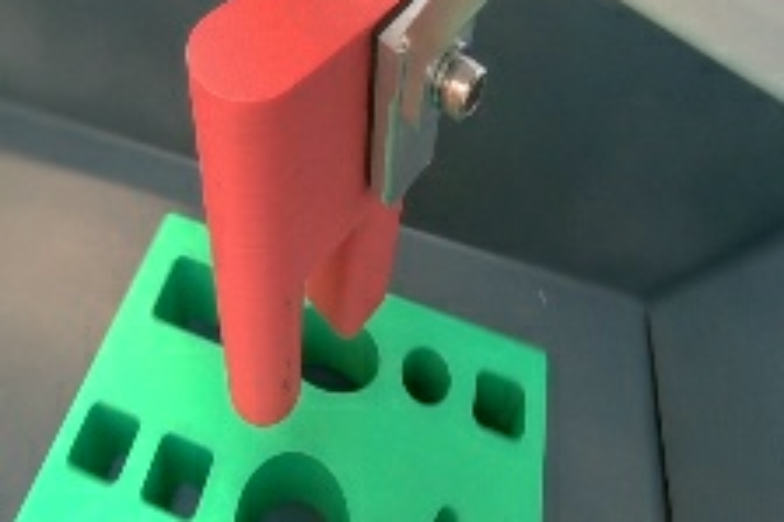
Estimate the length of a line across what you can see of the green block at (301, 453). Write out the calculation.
Real span ≈ 24.0 cm
Edges: (50, 453), (540, 453)
Apparent span = 540 - 50 = 490 px
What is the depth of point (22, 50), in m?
0.415
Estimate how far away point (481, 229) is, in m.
0.393
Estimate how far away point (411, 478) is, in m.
0.265
